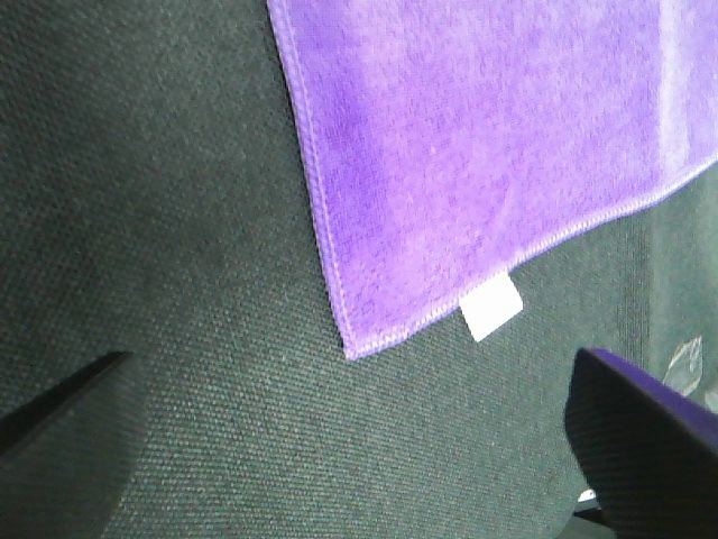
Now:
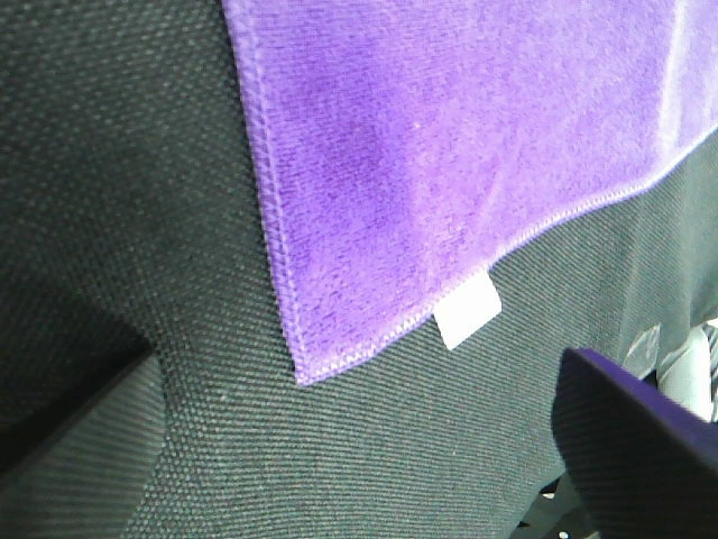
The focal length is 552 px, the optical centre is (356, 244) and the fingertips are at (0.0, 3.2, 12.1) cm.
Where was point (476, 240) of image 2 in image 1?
[493, 245]
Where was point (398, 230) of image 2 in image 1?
[424, 235]
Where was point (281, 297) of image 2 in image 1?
[329, 284]
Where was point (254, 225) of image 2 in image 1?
[307, 227]
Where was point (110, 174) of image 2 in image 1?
[207, 187]
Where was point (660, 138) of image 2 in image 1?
[663, 156]
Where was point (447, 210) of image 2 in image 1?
[465, 219]
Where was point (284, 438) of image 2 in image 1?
[336, 405]
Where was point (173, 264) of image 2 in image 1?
[247, 252]
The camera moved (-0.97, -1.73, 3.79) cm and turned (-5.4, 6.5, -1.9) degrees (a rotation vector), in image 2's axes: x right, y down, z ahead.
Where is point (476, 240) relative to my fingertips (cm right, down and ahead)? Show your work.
Same point in image 1: (493, 245)
Lens distortion: small
With the camera's turn undone = (493, 245) rotated by (5.4, -6.5, 1.9) degrees = (429, 197)
Shift in x = 429 - 476 = -47 px
Pixels from centre = 429 - 356 = 73 px
Depth = (focal length * move right - pixels from centre * move ahead) / shift = (552 * (-0.97) - 73 * 3.79) / (-47) = (-535.44 - 276.67) / (-47) = -812.11 / (-47) = 17.3 cm
Right of the camera = (x - centre x) * depth / focal length = (476 - 356) * 17.3 / 552 = 3.8 cm
Down from the camera = (y - centre y) * depth / focal length = (240 - 244) * 17.3 / 552 = -0.1 cm
Offset = (right, down, depth) - fingertips = (3.8, -0.1, 17.3) - (0.0, 3.2, 12.1) = (3.8, -3.3, 5.2) cm
Would the fingertips close on that exact spot? no
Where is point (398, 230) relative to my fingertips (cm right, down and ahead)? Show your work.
Same point in image 1: (424, 235)
Lens distortion: small
With the camera's turn undone = (424, 235) rotated by (5.4, -6.5, 1.9) degrees = (362, 184)
Shift in y = 184 - 230 = -46 px
Pixels from centre = 184 - 244 = -60 px
Depth = (focal length * move down - pixels from centre * move ahead) / shift = (552 * (-1.73) - (-60) * 3.79) / (-46) = (-954.96 - (-227.4)) / (-46) = -727.56 / (-46) = 15.8 cm
Right of the camera = (x - centre x) * depth / focal length = (398 - 356) * 15.8 / 552 = 1.2 cm
Down from the camera = (y - centre y) * depth / focal length = (230 - 244) * 15.8 / 552 = -0.4 cm
Offset = (right, down, depth) - fingertips = (1.2, -0.4, 15.8) - (0.0, 3.2, 12.1) = (1.2, -3.6, 3.7) cm
Would the fingertips close on that exact spot? no
